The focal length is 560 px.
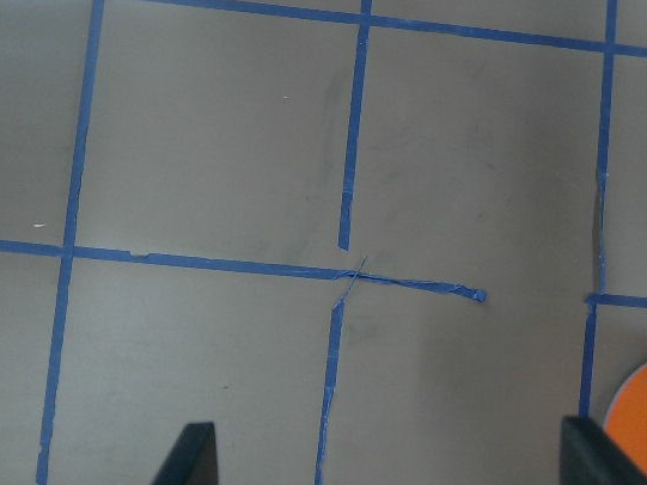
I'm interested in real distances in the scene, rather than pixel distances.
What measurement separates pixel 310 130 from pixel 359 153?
0.163 ft

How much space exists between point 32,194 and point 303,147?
0.802ft

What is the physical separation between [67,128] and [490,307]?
1.371ft

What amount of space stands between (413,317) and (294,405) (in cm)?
13.4

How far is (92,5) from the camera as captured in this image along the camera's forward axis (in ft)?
1.660

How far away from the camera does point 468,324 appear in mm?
510

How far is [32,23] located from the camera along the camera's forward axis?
0.505 meters

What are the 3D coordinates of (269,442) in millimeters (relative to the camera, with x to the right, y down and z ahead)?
(-48, 180, 505)

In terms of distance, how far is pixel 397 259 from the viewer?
50.9 centimetres

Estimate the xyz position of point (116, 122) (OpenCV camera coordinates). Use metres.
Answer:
(-0.186, -0.109, 0.505)

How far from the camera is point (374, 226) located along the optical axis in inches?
20.03

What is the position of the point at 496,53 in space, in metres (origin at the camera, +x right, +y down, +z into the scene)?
(0.163, -0.178, 0.513)

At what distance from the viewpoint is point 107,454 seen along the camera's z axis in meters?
0.501

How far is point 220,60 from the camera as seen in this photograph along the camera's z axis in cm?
50.8

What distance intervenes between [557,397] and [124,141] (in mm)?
461

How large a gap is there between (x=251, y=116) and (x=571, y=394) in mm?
392

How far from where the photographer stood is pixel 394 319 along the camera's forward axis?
50.8cm

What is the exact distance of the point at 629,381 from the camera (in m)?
0.492
